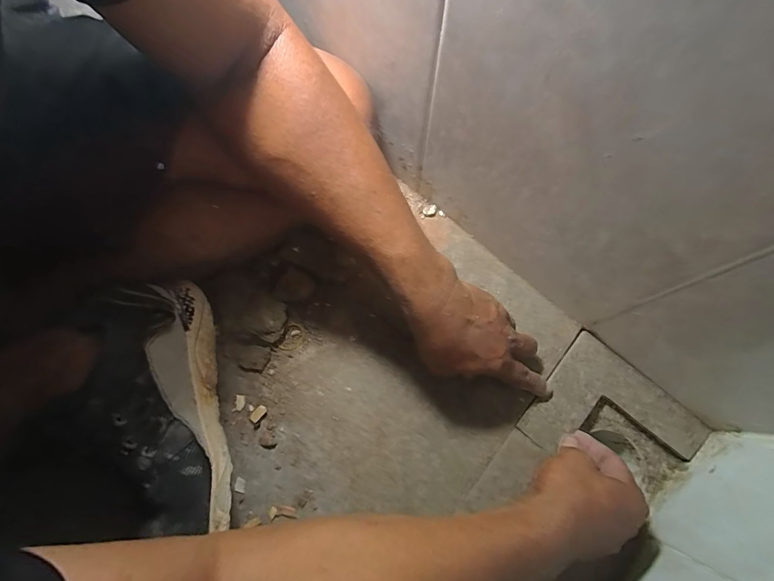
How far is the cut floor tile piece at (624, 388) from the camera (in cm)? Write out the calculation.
Opposite edges: (562, 358), (690, 458)
True span ≈ 17.2 cm
Span in the image = √((690 − 562)² + (458 − 358)²) = 162 px
Focal length ≈ 390 px
Depth = focal length × true span ÷ span in the image = 390 × 17.2 ÷ 162 = 41.4 cm
